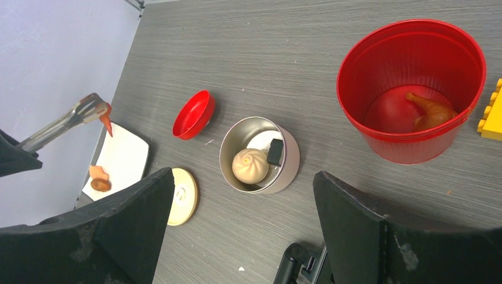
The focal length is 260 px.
- Relative to my fingertips, how far to the side is the red tub at pixel (x=419, y=56)?
- About 180 mm right.
- What forward advance puts the fingertips level with the red tub at pixel (x=419, y=56)?
- 155 mm forward.
